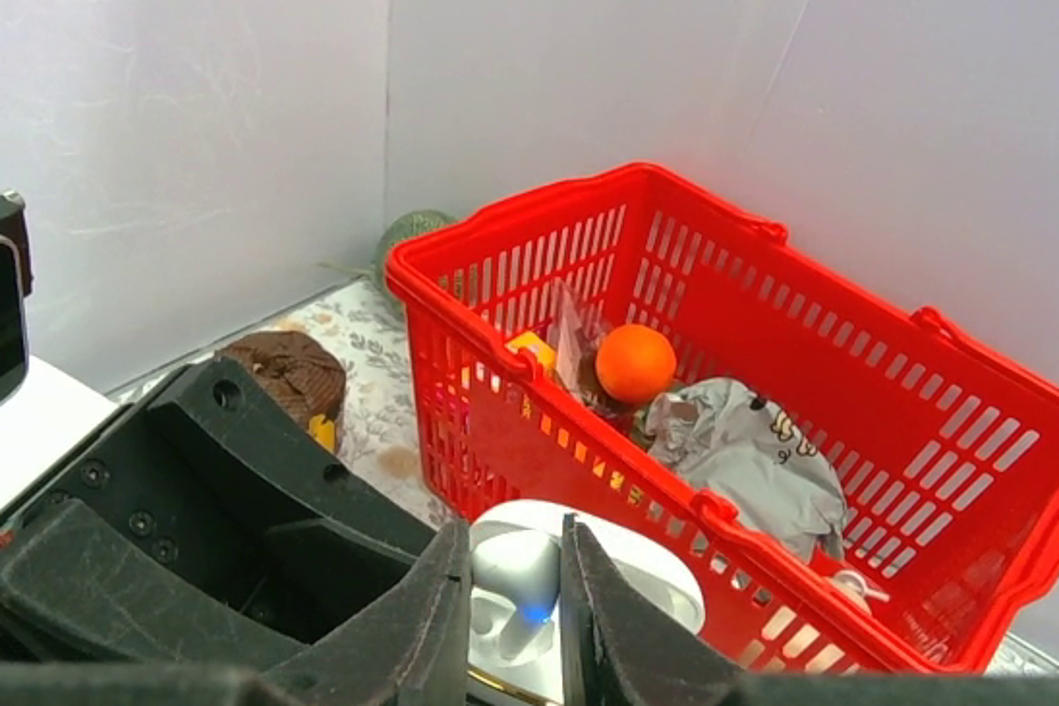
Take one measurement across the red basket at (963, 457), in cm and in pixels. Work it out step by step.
True size ~ 45.0 cm
Opposite edges: (397, 250), (1042, 593)
Size in pixels = sqrt((1042 - 397)**2 + (593 - 250)**2) = 731 px
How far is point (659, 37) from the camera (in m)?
0.646
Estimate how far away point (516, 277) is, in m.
0.652
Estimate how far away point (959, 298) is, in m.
0.600
